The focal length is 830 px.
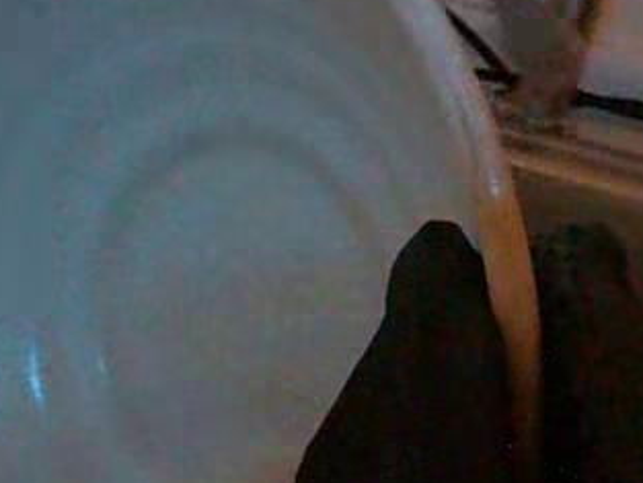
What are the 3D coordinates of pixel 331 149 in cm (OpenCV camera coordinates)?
(0.2, -1.4, 12.6)

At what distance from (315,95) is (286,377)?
4.7cm

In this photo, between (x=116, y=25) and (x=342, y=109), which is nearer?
(x=342, y=109)

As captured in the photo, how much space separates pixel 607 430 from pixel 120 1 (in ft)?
0.361

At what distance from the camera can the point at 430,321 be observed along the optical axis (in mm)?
71

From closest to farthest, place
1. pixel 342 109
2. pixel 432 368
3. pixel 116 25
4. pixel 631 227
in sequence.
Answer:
pixel 432 368, pixel 342 109, pixel 116 25, pixel 631 227

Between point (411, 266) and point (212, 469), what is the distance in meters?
0.088

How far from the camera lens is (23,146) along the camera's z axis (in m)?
0.161

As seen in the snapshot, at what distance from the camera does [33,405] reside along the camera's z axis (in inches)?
6.77

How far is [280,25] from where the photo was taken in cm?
12.3

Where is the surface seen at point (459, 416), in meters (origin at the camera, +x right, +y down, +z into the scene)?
(0.011, 0.013, 0.063)

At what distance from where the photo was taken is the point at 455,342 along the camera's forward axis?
69 mm

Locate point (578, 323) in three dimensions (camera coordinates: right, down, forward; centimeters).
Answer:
(2.3, 0.7, 7.1)

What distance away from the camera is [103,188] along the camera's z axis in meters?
0.158

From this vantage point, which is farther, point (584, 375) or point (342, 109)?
point (342, 109)

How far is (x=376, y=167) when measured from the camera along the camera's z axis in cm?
11.9

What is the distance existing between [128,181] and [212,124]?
0.023 metres

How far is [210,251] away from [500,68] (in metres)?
0.297

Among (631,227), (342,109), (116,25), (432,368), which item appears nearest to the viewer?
(432,368)

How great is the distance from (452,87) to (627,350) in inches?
1.17

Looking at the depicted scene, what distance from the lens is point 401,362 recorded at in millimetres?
68

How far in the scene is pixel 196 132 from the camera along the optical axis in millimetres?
144

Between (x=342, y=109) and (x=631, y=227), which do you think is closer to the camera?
(x=342, y=109)
